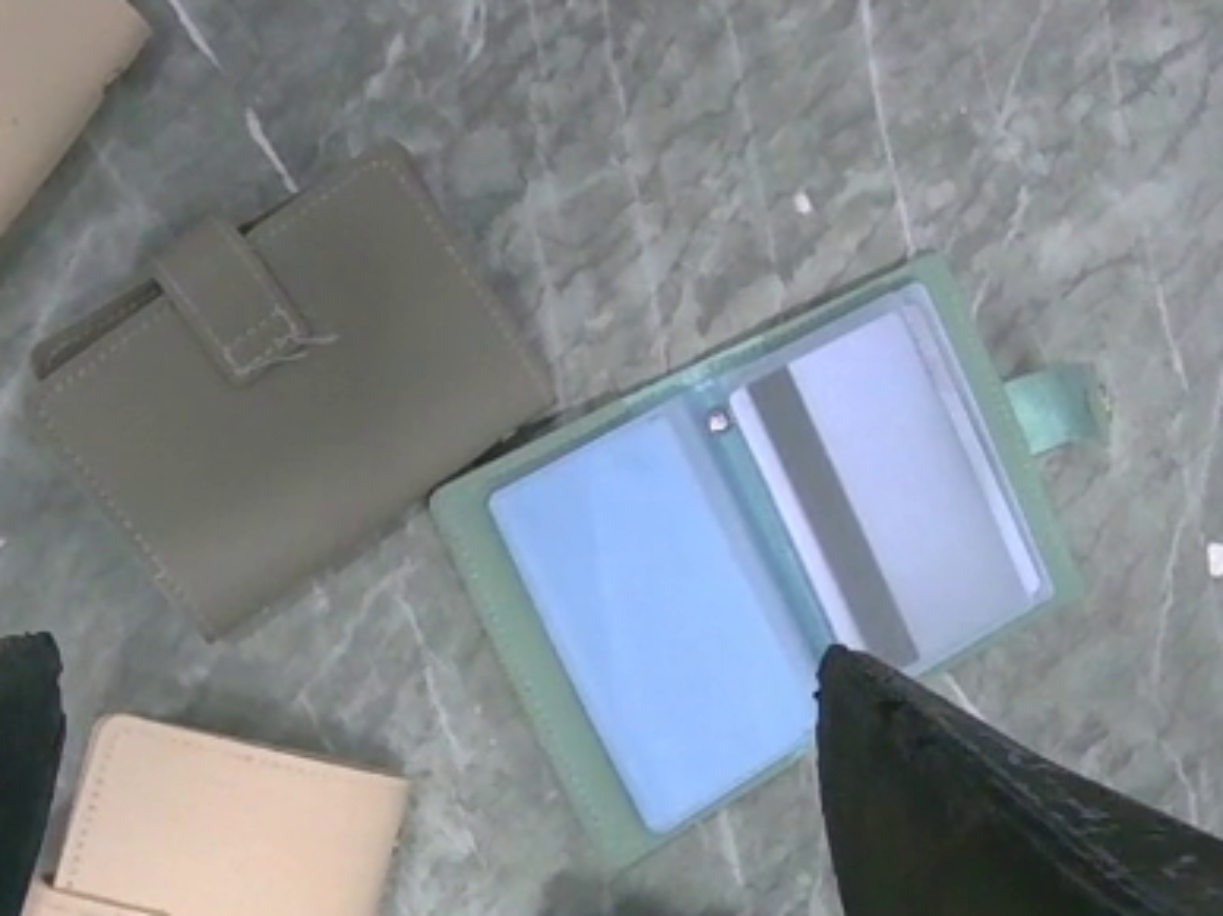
Query: From the viewpoint of someone looking out from the camera, is the grey-brown wallet on their left or right?
Result: left
Query: Suppose the robot wants the grey-brown wallet to leave its view as fast as possible. Should it rotate the camera right or left?
Result: right
